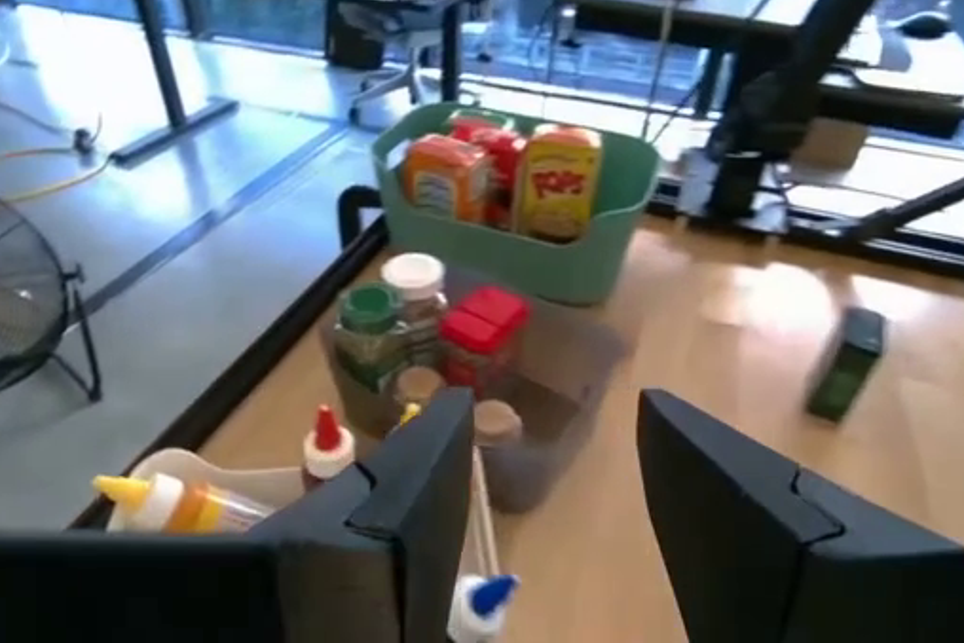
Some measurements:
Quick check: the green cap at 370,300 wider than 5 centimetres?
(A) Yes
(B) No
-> (B) No
